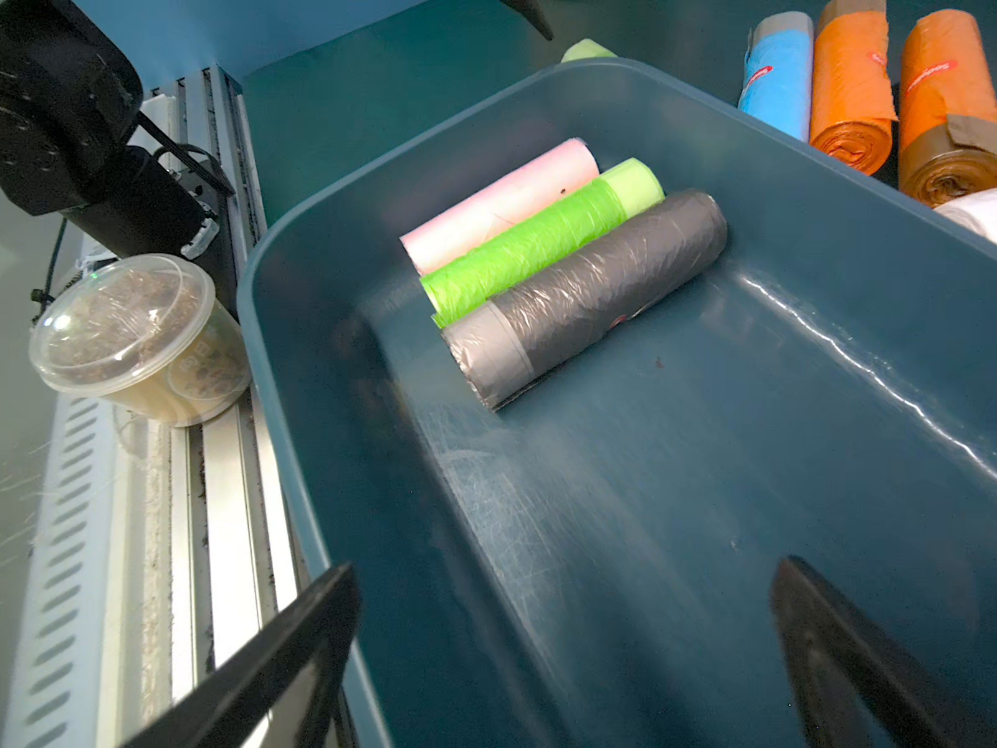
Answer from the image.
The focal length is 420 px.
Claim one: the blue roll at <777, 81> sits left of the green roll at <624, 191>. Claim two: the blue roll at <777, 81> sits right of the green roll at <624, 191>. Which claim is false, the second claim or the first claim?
the first claim
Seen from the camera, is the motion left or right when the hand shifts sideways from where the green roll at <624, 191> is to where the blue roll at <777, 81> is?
right
